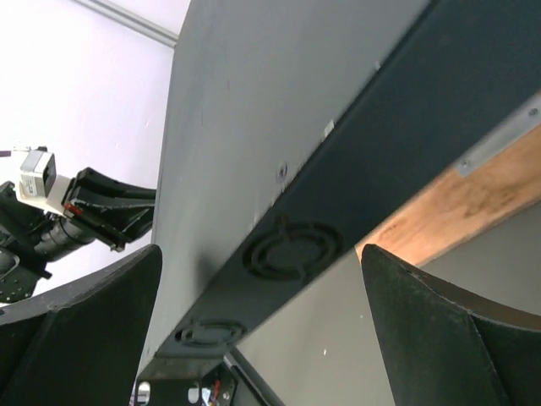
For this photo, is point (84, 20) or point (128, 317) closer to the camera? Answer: Point (128, 317)
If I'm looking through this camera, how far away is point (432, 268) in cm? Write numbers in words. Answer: Thirty-eight centimetres
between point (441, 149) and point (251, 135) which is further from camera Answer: Point (251, 135)
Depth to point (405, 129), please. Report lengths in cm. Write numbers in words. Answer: Eight centimetres
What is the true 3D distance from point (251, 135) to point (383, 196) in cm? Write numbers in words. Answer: Five centimetres
